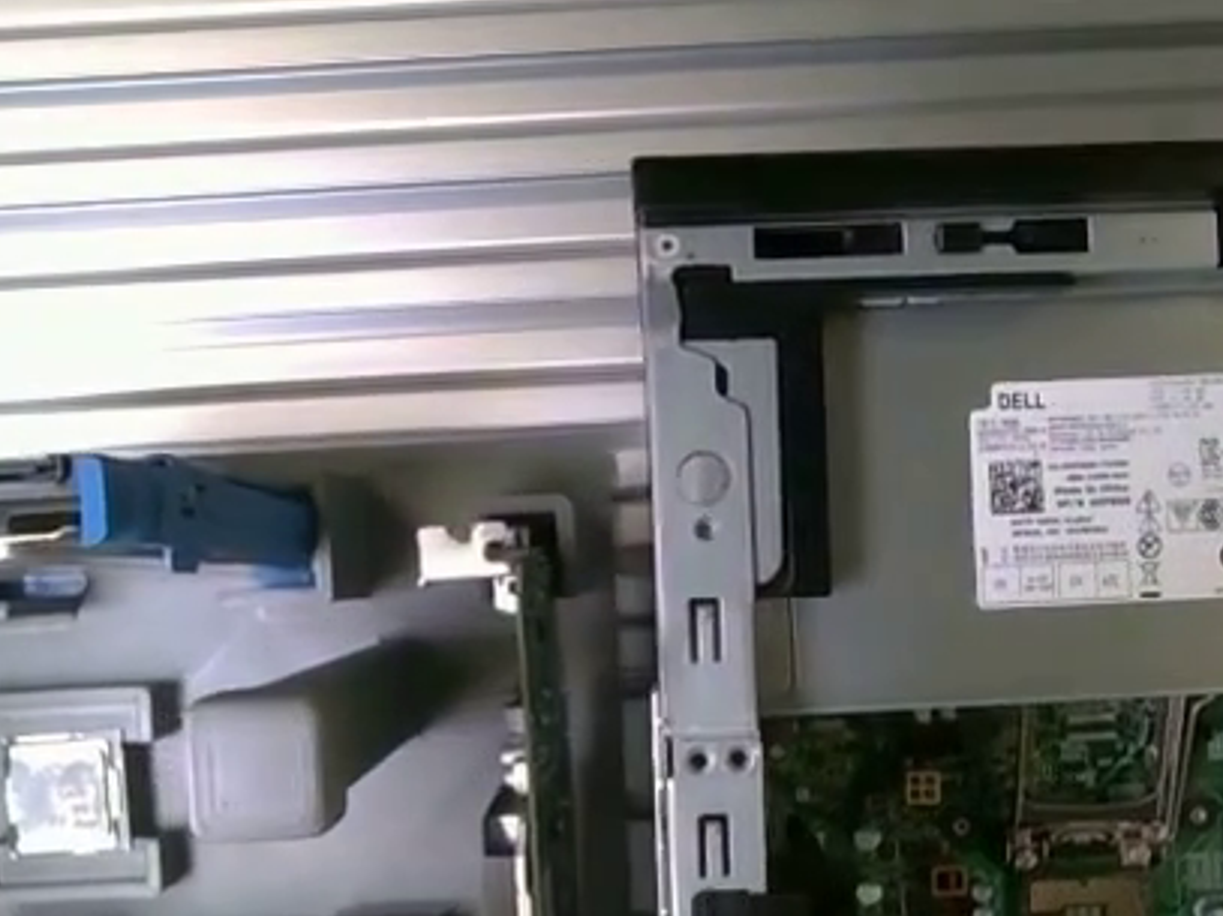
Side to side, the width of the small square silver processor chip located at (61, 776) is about 1.4 in.
